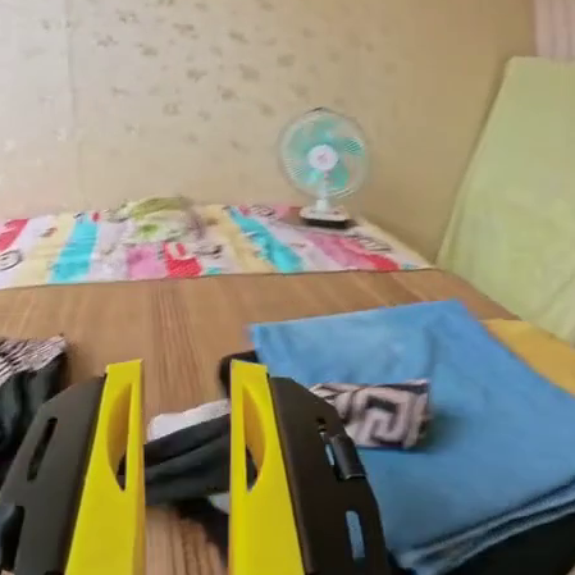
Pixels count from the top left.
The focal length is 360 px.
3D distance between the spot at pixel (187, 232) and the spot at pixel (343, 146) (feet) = 2.4
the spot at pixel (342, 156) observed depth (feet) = 4.9
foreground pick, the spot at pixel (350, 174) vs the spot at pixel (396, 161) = spot at pixel (350, 174)
